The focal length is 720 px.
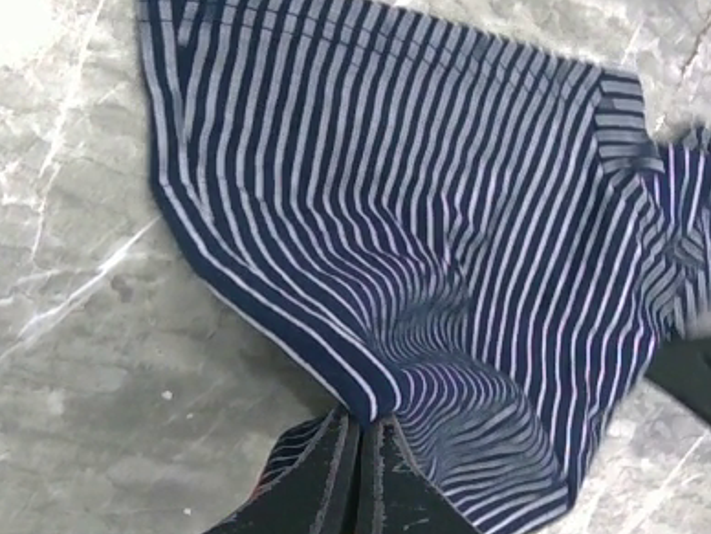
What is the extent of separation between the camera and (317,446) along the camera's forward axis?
0.379 feet

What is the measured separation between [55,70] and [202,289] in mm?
77

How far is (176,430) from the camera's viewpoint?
0.803 feet

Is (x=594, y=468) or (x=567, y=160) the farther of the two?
(x=594, y=468)

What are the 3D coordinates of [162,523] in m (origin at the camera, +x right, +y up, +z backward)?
(-0.068, -0.090, -0.247)

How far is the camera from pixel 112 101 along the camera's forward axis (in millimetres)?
221

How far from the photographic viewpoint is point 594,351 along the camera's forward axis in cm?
29.4

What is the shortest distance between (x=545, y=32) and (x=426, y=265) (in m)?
0.108

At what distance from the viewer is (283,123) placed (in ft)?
0.790

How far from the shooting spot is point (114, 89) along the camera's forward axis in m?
0.221

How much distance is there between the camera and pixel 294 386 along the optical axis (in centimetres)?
26.3

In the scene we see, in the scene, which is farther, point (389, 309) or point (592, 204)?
point (592, 204)

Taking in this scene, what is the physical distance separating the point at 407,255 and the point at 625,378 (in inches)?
4.71

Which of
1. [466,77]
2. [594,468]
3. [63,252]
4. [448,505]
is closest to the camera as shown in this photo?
[448,505]

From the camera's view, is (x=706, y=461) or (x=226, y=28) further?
(x=706, y=461)

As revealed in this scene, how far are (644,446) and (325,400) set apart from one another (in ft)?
0.623

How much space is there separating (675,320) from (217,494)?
212mm

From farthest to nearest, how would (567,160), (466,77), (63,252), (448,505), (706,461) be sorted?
(706,461) > (567,160) > (466,77) > (63,252) > (448,505)

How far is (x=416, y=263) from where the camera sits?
25.9cm

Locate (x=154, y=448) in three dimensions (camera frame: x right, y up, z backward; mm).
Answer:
(-68, -62, -242)

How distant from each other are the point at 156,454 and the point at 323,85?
0.446 ft

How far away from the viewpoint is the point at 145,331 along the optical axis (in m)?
0.235

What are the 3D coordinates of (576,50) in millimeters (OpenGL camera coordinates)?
(90, 88, -297)
